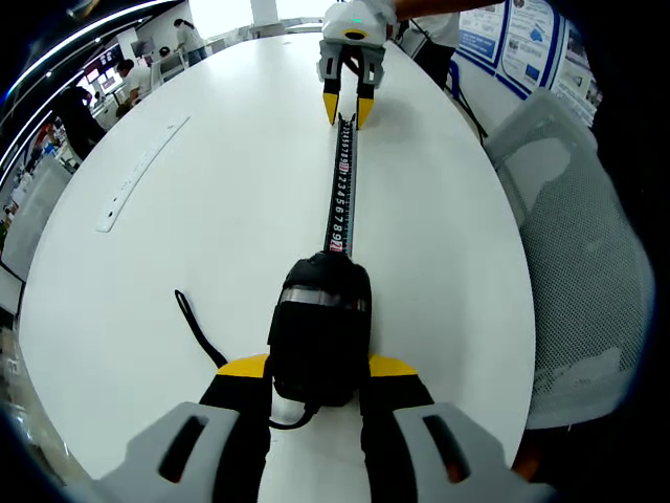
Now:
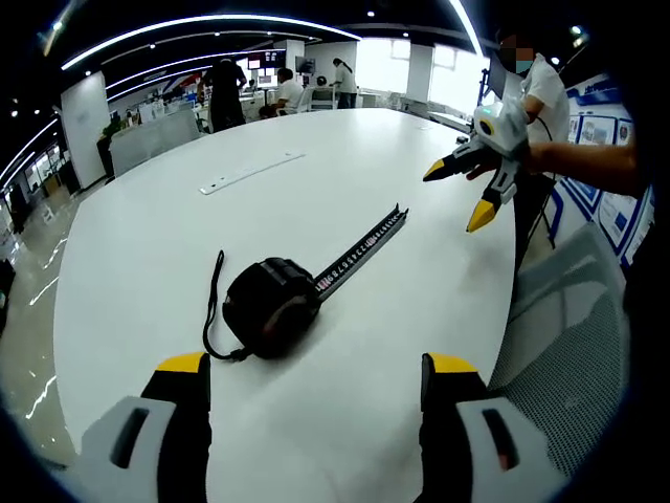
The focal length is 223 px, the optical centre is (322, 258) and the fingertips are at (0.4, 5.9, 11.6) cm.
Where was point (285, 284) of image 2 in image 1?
[340, 300]
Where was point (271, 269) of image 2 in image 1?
[314, 295]
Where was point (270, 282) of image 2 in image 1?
[328, 310]
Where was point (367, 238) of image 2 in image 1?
[338, 164]
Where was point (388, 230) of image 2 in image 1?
[351, 145]
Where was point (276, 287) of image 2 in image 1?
[339, 310]
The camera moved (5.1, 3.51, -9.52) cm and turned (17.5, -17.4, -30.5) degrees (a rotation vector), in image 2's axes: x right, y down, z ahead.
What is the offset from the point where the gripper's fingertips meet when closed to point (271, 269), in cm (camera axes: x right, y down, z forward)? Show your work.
Match in image 1: (314, 295)
Lens distortion: small
Corrected for the turn = (314, 295) rotated by (-17.5, 17.4, 30.5) degrees = (343, 378)
Disparity in y = 378 - 269 = 109 px
Pixels from centre = 378 - 258 = 120 px
Depth = (focal length · move down - pixels from centre · move ahead) / disparity = (223 · 3.51 - 120 · (-9.52)) / 109 = (782.73 - (-1142.4)) / 109 = 1925.13 / 109 = 17.7 cm
Right of the camera = (x - centre x) · depth / focal length = (271 - 322) · 17.7 / 223 = -4.0 cm
Down from the camera = (y - centre y) · depth / focal length = (269 - 258) · 17.7 / 223 = 0.9 cm
Offset = (right, down, depth) - fingertips = (-4.0, 0.9, 17.7) - (0.4, 5.9, 11.6) = (-4.4, -5.0, 6.1) cm
Would the fingertips close on that exact spot? no
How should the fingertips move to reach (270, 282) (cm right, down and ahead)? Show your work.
Match in image 1: (328, 310)
Lens distortion: small
Corrected for the turn = (328, 310) rotated by (-17.5, 17.4, 30.5) degrees = (348, 405)
Disparity in y = 405 - 282 = 123 px
Pixels from centre = 405 - 258 = 147 px
Depth = (focal length · move down - pixels from centre · move ahead) / disparity = (223 · 3.51 - 147 · (-9.52)) / 123 = (782.73 - (-1399.44)) / 123 = 2182.17 / 123 = 17.7 cm
Right of the camera = (x - centre x) · depth / focal length = (270 - 322) · 17.7 / 223 = -4.1 cm
Down from the camera = (y - centre y) · depth / focal length = (282 - 258) · 17.7 / 223 = 1.9 cm
Offset = (right, down, depth) - fingertips = (-4.1, 1.9, 17.7) - (0.4, 5.9, 11.6) = (-4.5, -4.0, 6.1) cm
Would the fingertips close on that exact spot? no
